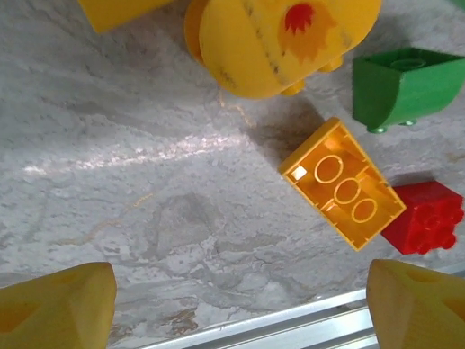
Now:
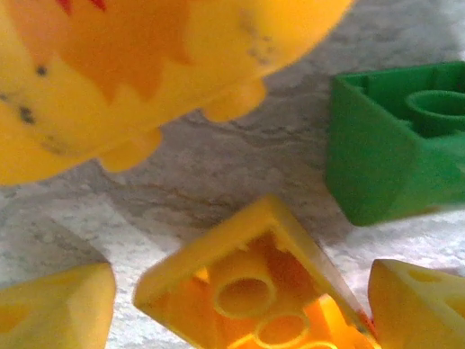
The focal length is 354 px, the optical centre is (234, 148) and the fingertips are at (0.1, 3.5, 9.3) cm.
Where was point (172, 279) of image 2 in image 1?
[295, 163]
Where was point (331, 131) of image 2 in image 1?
[354, 88]
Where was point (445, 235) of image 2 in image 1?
[419, 147]
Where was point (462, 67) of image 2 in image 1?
[411, 49]
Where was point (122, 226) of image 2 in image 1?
[253, 151]
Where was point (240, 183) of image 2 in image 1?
[311, 121]
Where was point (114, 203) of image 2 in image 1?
[250, 138]
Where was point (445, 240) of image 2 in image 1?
[420, 151]
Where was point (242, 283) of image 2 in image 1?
[328, 160]
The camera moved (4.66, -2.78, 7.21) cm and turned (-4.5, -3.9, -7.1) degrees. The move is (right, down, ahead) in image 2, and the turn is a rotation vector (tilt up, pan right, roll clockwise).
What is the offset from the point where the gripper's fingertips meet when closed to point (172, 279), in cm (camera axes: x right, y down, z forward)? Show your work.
In image 1: (295, 163)
Lens distortion: small
With the camera's turn undone = (295, 163) rotated by (4.5, 3.9, 7.1) degrees = (319, 144)
Shift in x = 319 - 172 = 147 px
Pixels from centre = 319 - 234 = 85 px
Depth = (focal length * move right - pixels from centre * move ahead) / shift = (354 * 4.66 - 85 * 7.21) / 147 = (1649.64 - 612.85) / 147 = 1036.79 / 147 = 7.1 cm
Right of the camera = (x - centre x) * depth / focal length = (172 - 234) * 7.1 / 354 = -1.2 cm
Down from the camera = (y - centre y) * depth / focal length = (279 - 148) * 7.1 / 354 = 2.6 cm
Offset = (right, down, depth) - fingertips = (-1.2, 2.6, 7.1) - (0.1, 3.5, 9.3) = (-1.3, -0.9, -2.2) cm
Is that point where the fingertips would close? maybe
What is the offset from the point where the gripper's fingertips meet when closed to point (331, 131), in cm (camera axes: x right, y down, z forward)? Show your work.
In image 1: (354, 88)
Lens distortion: small
With the camera's turn undone = (354, 88) rotated by (4.5, 3.9, 7.1) degrees = (392, 75)
Shift in x = 392 - 331 = 61 px
Pixels from centre = 392 - 234 = 158 px
Depth = (focal length * move right - pixels from centre * move ahead) / shift = (354 * 4.66 - 158 * 7.21) / 61 = (1649.64 - 1139.18) / 61 = 510.46 / 61 = 8.4 cm
Right of the camera = (x - centre x) * depth / focal length = (331 - 234) * 8.4 / 354 = 2.3 cm
Down from the camera = (y - centre y) * depth / focal length = (131 - 148) * 8.4 / 354 = -0.4 cm
Offset = (right, down, depth) - fingertips = (2.3, -0.4, 8.4) - (0.1, 3.5, 9.3) = (2.2, -3.9, -0.9) cm
Is that point where the fingertips would close? no
